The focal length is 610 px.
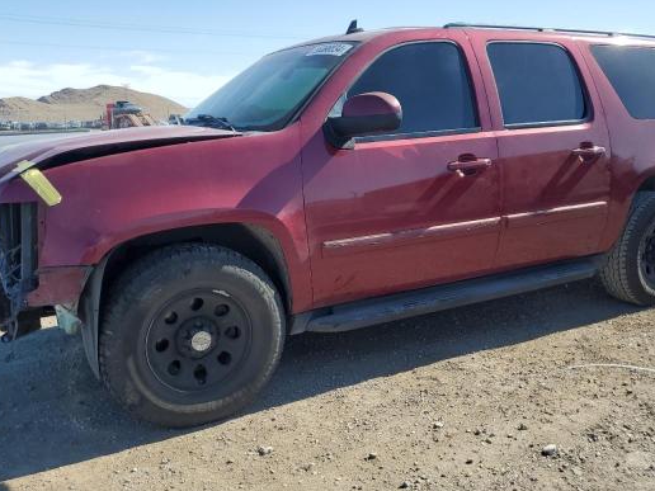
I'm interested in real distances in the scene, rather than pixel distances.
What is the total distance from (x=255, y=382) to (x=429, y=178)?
1453mm

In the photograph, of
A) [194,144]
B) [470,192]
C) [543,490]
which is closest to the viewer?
[543,490]

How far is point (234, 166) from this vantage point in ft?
9.83

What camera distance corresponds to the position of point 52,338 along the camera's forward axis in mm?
4293

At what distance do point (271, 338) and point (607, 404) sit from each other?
5.80 ft

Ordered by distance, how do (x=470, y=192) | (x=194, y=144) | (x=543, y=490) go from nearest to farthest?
1. (x=543, y=490)
2. (x=194, y=144)
3. (x=470, y=192)

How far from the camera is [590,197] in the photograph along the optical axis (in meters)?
4.03

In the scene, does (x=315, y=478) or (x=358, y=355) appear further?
(x=358, y=355)

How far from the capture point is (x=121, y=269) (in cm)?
310

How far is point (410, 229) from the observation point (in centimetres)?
341

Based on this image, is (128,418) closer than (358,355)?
Yes

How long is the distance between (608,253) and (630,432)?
184 cm

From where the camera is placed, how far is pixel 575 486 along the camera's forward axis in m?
2.45

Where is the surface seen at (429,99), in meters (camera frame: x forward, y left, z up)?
(3.54, -0.60, 0.85)

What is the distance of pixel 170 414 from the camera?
3.04 meters

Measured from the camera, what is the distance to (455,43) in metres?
3.68

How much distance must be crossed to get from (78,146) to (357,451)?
1895mm

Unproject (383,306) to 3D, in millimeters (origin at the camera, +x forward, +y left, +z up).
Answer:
(3505, -325, -348)

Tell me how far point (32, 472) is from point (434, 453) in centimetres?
179

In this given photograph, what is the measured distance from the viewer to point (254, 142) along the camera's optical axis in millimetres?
3066

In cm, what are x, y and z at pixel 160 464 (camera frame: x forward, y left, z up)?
(279, 75, -98)

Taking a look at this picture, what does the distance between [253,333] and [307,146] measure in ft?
3.27
